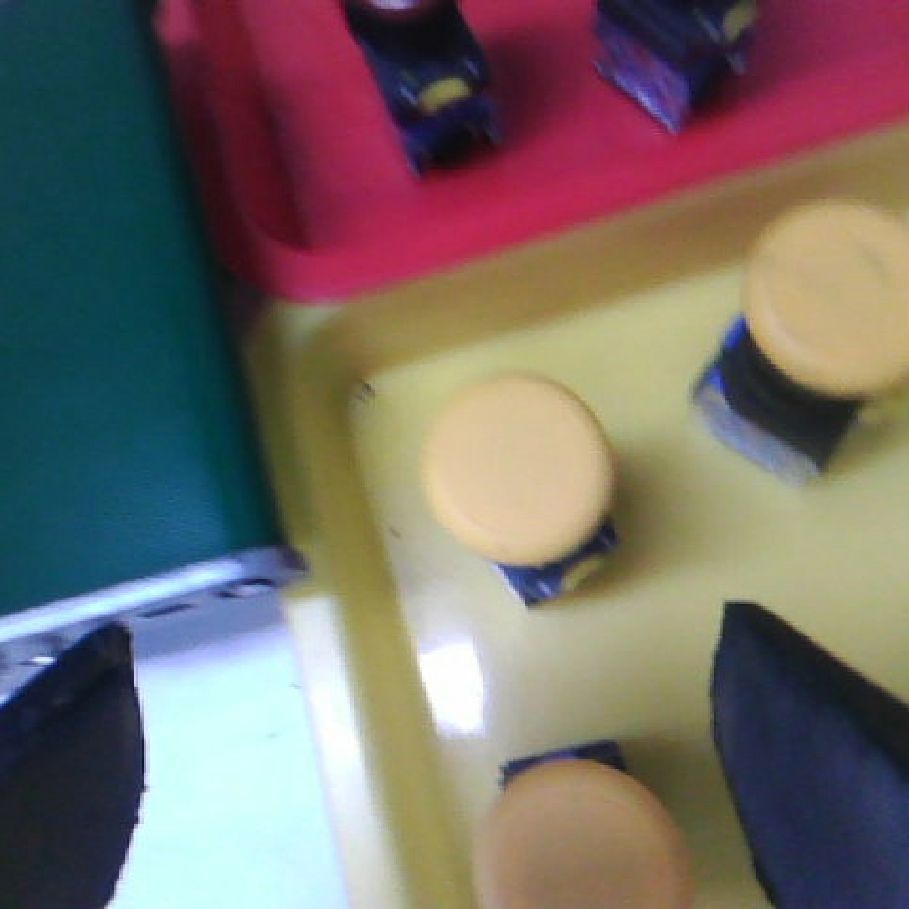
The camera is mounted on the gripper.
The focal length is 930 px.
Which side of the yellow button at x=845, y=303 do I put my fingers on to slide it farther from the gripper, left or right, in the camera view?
left
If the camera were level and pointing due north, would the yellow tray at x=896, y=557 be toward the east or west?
east
